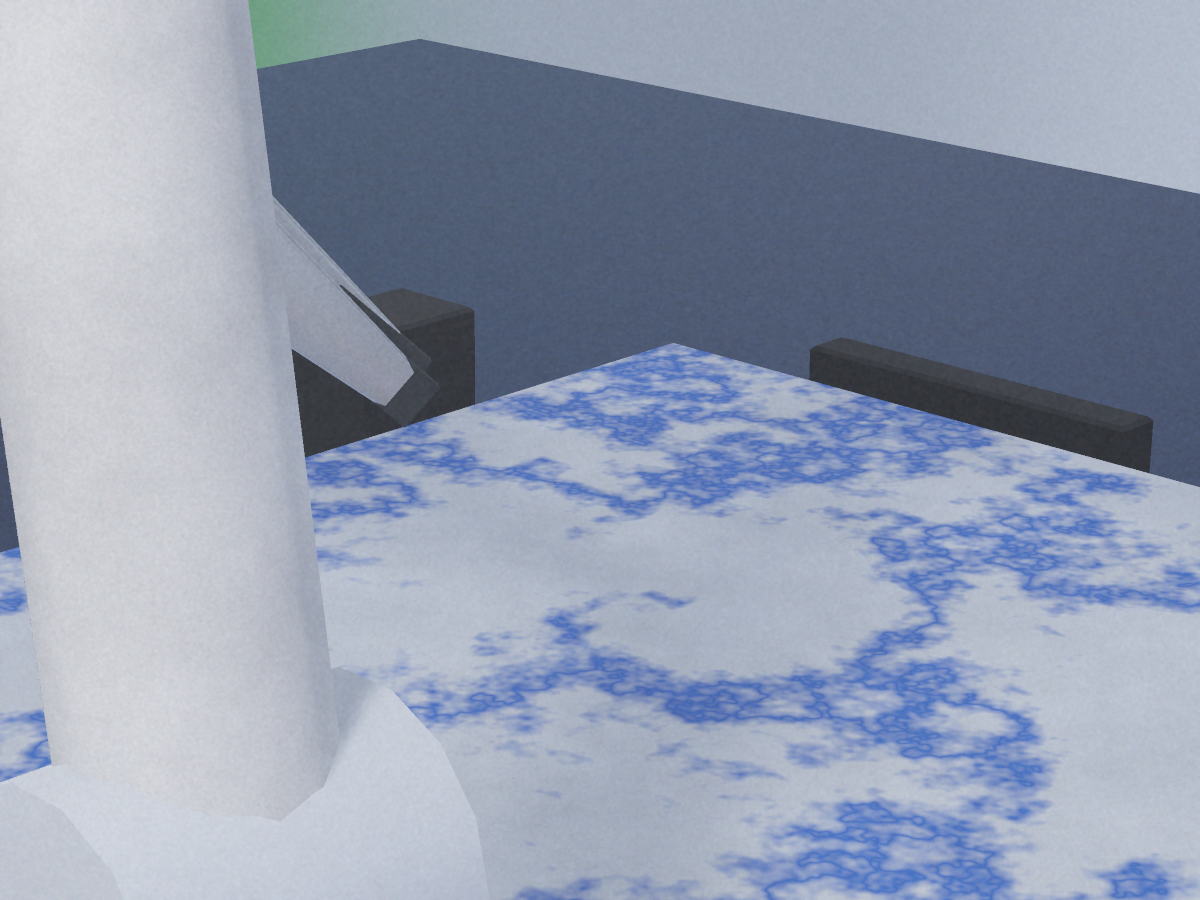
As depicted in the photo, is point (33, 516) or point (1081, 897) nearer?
point (33, 516)

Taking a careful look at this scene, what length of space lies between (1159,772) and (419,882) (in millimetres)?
466

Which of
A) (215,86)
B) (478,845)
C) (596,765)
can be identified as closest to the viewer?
(215,86)

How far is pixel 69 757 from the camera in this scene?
634 millimetres

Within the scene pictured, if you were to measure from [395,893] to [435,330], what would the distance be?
2257 millimetres

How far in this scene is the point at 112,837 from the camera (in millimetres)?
612

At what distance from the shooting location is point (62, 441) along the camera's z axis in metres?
0.611

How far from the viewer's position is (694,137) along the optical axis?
5.786 m

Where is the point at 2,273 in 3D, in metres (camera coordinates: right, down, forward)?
(-0.126, -0.037, 0.609)

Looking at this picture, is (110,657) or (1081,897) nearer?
(110,657)

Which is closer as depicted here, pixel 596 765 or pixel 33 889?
pixel 33 889

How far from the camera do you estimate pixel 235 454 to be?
616mm

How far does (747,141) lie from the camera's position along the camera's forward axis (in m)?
5.757

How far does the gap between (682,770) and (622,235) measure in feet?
13.259

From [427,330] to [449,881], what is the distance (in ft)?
7.345

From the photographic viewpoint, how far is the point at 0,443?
3.975m

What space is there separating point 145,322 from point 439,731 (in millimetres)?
494

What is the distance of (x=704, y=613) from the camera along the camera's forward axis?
1189 mm

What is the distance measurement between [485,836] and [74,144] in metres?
0.452

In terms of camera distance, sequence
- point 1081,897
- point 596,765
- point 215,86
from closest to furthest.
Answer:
1. point 215,86
2. point 1081,897
3. point 596,765

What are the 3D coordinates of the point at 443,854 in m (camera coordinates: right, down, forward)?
(-0.035, 0.092, 0.656)

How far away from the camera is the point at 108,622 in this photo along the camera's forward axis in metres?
0.617

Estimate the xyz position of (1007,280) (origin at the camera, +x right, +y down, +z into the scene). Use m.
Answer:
(0.676, -0.281, 4.805)
